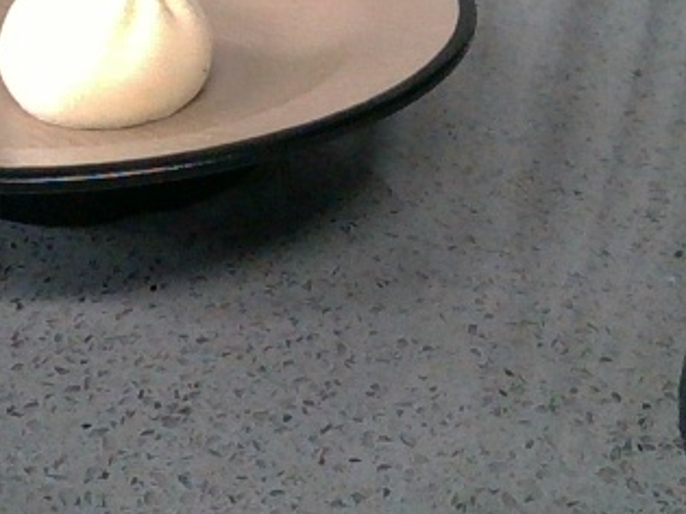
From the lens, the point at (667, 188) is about twenty-six centimetres away.
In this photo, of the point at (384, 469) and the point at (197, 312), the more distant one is the point at (197, 312).
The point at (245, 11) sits thirty centimetres from the camera.
